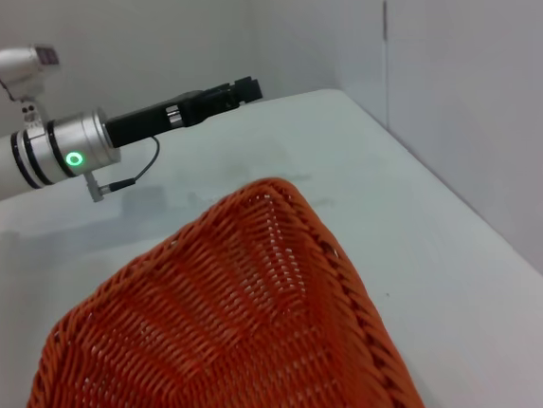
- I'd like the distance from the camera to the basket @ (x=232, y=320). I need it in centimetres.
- Approximately 41.5 centimetres
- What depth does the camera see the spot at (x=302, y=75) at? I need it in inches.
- Approximately 42.0 inches
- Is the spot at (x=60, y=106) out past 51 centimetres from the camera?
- Yes
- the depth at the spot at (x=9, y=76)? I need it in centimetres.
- Approximately 47.3 centimetres
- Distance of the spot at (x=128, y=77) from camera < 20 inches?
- No
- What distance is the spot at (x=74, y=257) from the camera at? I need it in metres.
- Approximately 0.584 metres
